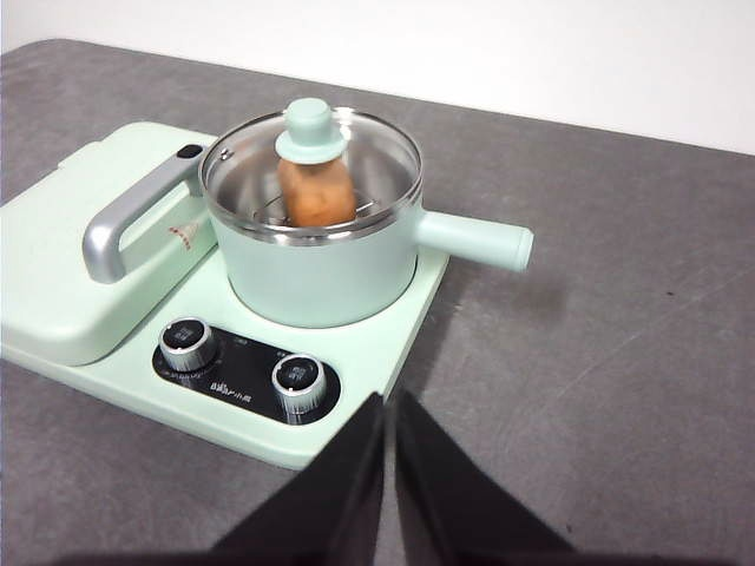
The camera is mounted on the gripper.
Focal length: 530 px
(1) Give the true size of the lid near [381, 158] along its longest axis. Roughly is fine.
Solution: In the real world, the longest dimension of the lid near [381, 158] is about 6 inches.
